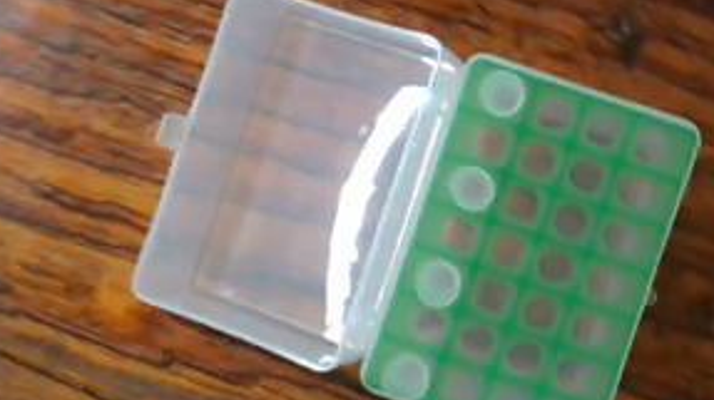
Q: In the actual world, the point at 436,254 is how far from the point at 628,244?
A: 66mm
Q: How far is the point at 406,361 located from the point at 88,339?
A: 214mm
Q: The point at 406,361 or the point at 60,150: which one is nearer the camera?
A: the point at 406,361
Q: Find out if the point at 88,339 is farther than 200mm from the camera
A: yes
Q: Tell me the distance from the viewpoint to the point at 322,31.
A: 442mm
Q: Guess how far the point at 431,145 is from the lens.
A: 386mm
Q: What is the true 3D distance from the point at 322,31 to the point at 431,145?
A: 82mm
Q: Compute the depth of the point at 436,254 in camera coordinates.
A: 386mm
